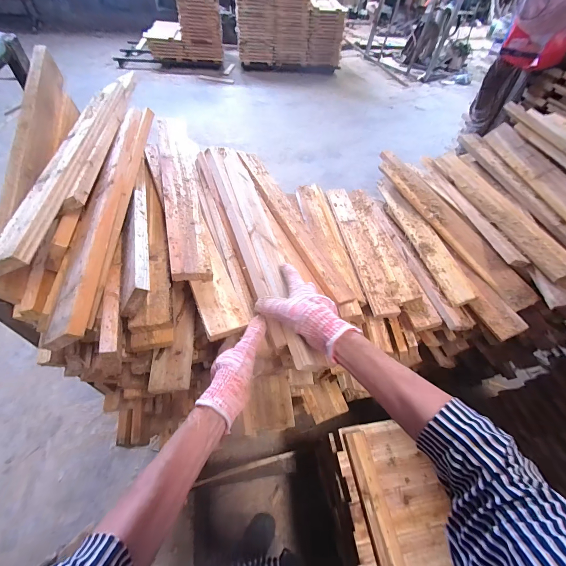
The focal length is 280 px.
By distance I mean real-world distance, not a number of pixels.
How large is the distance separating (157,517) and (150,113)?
0.697 m

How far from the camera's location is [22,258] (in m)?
0.340

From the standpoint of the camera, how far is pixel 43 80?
0.525m

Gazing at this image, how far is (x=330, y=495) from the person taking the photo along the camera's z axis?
3.212 feet

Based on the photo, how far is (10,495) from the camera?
1.084 meters

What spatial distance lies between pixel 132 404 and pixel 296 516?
902 mm

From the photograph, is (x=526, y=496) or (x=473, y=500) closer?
(x=526, y=496)

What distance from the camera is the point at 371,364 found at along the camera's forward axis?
33.1 cm

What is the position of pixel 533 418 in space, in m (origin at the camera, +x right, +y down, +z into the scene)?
(0.698, 0.379, 0.791)

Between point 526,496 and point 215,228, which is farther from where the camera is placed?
point 215,228

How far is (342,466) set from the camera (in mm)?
853

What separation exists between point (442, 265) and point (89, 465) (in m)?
1.523

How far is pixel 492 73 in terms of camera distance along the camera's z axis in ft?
5.583

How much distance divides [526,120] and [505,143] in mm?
72

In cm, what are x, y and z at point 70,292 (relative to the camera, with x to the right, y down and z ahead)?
(-27.1, 1.3, 36.1)

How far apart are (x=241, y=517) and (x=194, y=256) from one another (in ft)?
3.731

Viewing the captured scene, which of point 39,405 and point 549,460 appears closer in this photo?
point 549,460

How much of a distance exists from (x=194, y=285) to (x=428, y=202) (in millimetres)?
706

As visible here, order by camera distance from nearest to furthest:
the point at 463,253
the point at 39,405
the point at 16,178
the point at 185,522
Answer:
the point at 16,178 → the point at 463,253 → the point at 185,522 → the point at 39,405

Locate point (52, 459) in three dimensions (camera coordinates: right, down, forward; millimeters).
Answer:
(-951, 727, 1168)

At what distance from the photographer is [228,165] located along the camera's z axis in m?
0.647

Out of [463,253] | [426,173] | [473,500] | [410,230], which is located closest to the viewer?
[473,500]

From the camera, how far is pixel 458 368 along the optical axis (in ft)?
3.686
